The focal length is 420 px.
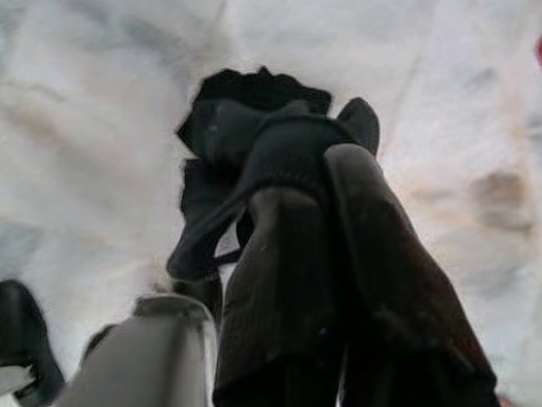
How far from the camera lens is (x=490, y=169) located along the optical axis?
69.6 centimetres

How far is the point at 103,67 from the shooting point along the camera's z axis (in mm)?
628

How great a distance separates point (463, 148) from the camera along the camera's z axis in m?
0.69

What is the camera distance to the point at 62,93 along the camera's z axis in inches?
24.49

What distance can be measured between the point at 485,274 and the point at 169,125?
0.56m

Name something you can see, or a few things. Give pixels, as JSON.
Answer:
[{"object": "black cloth", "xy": [254, 129]}]

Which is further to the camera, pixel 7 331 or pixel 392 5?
pixel 392 5

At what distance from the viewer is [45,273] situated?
618 mm

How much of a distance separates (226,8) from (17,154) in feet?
1.29

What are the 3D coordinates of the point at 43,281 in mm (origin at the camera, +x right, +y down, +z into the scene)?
(-345, 119, 618)

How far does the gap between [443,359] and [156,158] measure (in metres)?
0.60

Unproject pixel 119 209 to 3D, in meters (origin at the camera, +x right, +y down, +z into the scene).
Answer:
(-0.231, 0.009, 0.627)

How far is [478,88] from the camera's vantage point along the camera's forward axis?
692mm

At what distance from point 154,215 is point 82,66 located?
0.26 m

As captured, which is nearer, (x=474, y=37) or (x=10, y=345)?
(x=10, y=345)

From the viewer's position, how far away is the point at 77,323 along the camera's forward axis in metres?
0.62

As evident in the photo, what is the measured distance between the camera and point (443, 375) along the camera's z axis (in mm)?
74
